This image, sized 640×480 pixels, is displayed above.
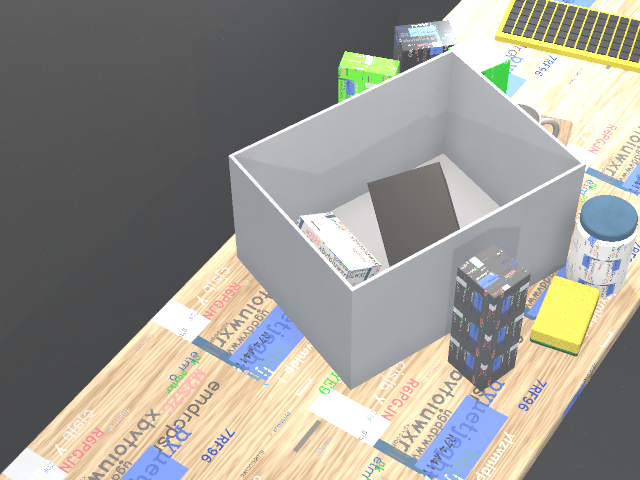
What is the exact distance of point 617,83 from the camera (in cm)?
227.1

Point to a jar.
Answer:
(603,244)

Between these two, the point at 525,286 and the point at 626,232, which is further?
the point at 626,232

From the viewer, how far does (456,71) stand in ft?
6.586

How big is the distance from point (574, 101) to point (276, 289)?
2.179ft

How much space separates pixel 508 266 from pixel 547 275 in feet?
0.898

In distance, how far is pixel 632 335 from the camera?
300.4 cm

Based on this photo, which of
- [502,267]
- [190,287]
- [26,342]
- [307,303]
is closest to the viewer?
[502,267]

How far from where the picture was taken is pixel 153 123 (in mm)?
2210

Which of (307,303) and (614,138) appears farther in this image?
(614,138)

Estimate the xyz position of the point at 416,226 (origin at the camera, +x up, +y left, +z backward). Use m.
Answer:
(0.019, -0.139, -1.892)

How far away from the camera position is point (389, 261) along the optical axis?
188.7 centimetres

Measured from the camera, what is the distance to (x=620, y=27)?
234.3 centimetres

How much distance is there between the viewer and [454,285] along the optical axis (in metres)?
1.833

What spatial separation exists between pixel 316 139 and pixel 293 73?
0.652 metres

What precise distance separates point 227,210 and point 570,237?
0.839m

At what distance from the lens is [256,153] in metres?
1.875

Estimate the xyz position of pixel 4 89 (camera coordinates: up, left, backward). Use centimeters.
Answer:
(21.1, 44.2, -184.2)

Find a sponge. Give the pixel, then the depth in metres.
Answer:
(565, 315), 1.897 metres
